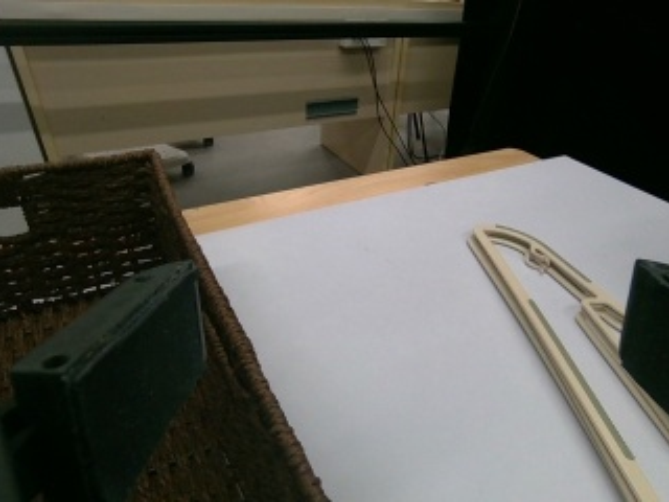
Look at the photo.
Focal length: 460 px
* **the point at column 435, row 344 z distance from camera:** 358 mm
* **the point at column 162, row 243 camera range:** 368 mm
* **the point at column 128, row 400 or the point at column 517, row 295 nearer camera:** the point at column 128, row 400
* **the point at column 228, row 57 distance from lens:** 1401 mm
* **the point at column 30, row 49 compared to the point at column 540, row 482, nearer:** the point at column 540, row 482
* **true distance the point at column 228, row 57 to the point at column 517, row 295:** 1281 mm
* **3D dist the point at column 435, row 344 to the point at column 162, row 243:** 231 mm
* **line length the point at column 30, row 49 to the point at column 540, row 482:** 1424 mm
